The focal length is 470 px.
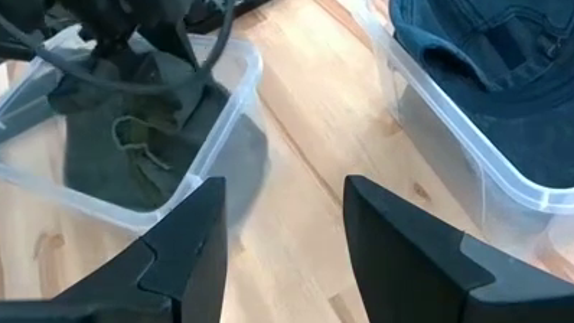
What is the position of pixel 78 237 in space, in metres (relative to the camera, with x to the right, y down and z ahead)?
(-0.233, 0.084, 0.513)

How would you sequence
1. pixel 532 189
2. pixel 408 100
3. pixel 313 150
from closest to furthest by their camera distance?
pixel 532 189, pixel 408 100, pixel 313 150

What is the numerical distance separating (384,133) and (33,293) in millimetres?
408

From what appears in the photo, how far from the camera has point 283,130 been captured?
1.761 ft

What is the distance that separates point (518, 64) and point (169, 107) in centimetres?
30.3

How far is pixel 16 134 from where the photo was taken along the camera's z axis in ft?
1.450

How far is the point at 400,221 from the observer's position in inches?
3.33

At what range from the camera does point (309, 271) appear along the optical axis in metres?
0.441

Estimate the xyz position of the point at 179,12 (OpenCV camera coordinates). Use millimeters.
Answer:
(-78, -108, 327)

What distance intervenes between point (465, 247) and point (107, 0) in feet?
1.053

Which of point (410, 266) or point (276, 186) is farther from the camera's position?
point (276, 186)

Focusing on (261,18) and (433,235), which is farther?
(261,18)

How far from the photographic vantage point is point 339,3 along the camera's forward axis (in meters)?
0.641

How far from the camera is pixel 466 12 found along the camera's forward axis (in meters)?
0.401

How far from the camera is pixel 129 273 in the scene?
0.063 metres

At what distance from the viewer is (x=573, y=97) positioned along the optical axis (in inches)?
14.88

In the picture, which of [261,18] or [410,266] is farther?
[261,18]

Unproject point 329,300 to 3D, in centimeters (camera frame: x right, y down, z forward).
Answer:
(3.6, 12.0, 42.2)

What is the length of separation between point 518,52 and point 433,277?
396 mm

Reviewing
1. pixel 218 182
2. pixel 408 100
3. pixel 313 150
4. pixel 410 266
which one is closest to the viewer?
pixel 410 266

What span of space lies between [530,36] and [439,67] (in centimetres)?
10.4

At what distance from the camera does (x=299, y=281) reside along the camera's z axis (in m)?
0.437

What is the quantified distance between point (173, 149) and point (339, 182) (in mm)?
173
